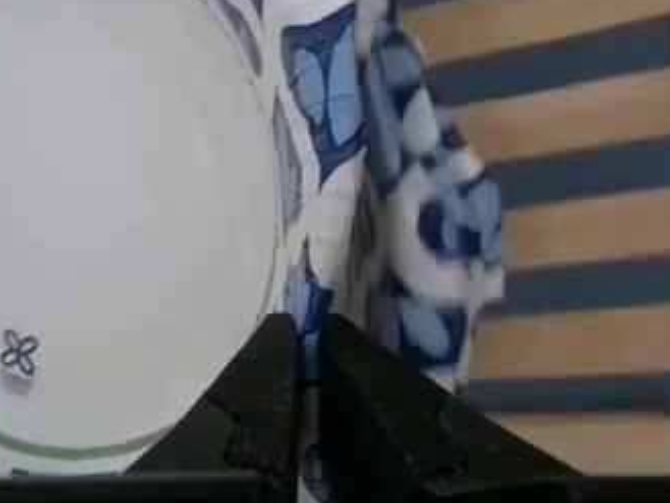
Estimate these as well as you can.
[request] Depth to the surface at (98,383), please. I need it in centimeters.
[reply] That's 16.5 centimeters.
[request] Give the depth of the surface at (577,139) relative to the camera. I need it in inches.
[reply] It's 7.0 inches away.
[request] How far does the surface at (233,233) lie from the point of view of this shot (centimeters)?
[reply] The camera is 15.4 centimeters from the surface at (233,233).
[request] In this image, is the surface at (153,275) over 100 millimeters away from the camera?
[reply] Yep.
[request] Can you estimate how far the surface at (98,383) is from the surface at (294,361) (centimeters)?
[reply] They're about 9.8 centimeters apart.
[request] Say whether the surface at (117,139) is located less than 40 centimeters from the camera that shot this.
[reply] Yep.
